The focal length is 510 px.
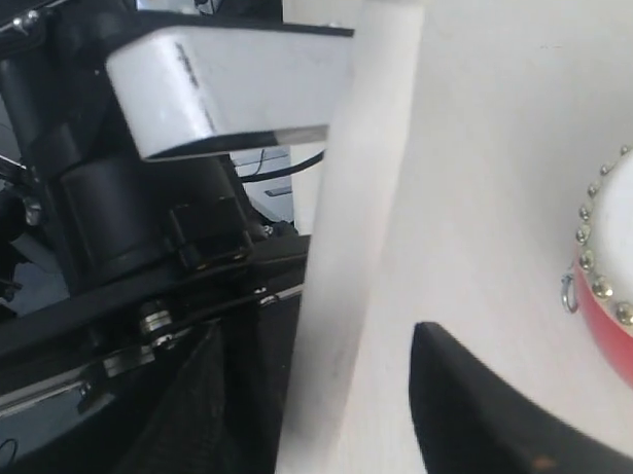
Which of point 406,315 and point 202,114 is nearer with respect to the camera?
point 202,114

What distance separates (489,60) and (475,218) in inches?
7.03

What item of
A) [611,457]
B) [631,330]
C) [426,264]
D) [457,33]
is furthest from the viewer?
[457,33]

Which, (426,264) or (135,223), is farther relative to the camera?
(426,264)

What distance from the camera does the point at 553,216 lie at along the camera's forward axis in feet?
1.144

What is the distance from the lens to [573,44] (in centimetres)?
42.0

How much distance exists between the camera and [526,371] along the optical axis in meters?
0.305

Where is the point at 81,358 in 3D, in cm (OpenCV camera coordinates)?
(-6.3, 3.3, 13.8)

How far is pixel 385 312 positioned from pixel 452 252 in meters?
0.067

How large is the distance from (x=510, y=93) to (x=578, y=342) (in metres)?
0.229

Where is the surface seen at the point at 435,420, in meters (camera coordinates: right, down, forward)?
(0.023, 0.035, 0.101)

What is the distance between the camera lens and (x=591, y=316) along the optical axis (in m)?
0.226

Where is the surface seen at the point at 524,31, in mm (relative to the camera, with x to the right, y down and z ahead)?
(190, -189, 464)

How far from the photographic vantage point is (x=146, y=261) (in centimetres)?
13.1

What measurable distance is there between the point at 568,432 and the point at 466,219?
1.068 feet

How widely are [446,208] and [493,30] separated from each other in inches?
8.17

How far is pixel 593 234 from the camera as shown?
215mm

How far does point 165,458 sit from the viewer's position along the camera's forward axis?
0.257 ft

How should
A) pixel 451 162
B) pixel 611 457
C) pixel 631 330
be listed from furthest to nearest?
1. pixel 451 162
2. pixel 631 330
3. pixel 611 457

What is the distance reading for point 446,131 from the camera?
1.495ft

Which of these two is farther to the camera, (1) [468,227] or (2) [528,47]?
(2) [528,47]

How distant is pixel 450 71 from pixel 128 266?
440 mm

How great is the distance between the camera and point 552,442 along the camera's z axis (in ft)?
0.236
